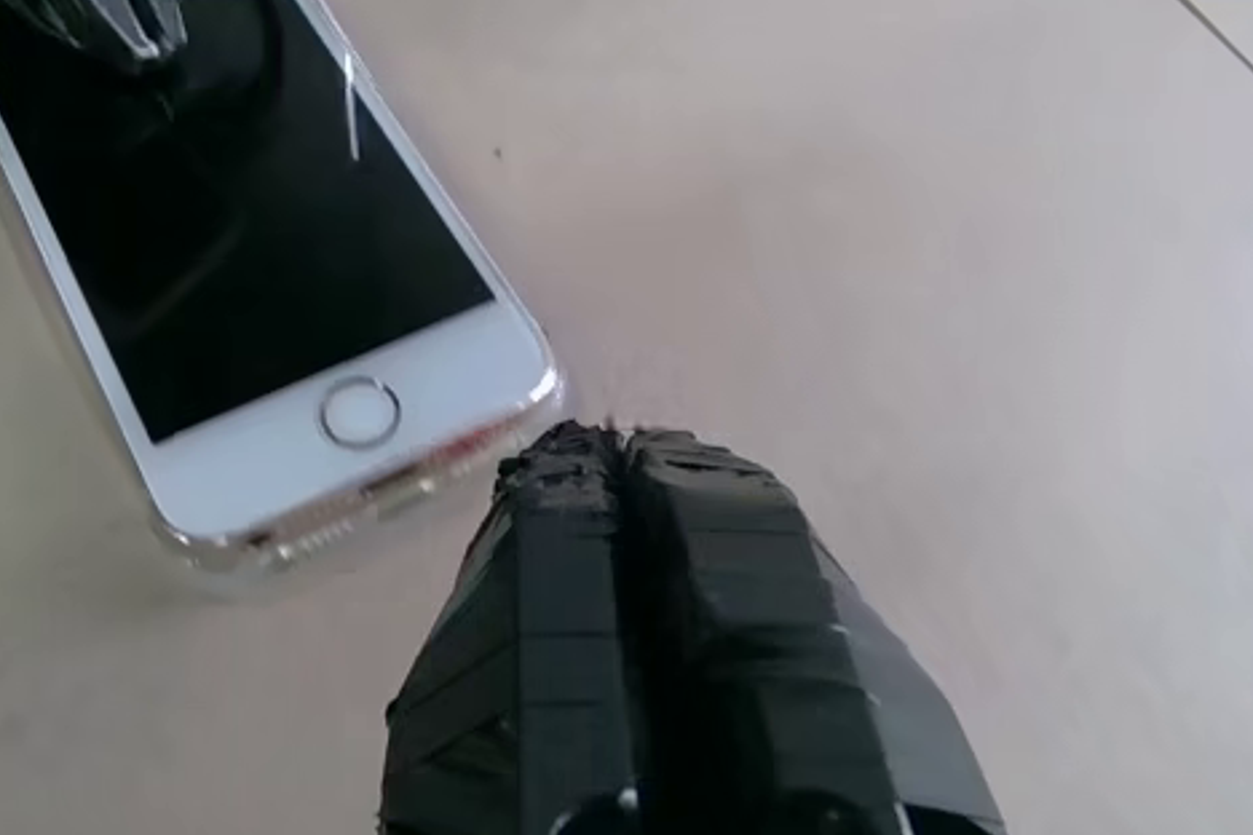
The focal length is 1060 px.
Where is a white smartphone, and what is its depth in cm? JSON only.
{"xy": [306, 346], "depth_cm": 14.7}
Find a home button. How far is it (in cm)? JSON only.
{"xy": [360, 413], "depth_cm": 14.3}
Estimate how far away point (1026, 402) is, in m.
0.16
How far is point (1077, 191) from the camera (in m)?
0.17
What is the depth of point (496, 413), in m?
0.14
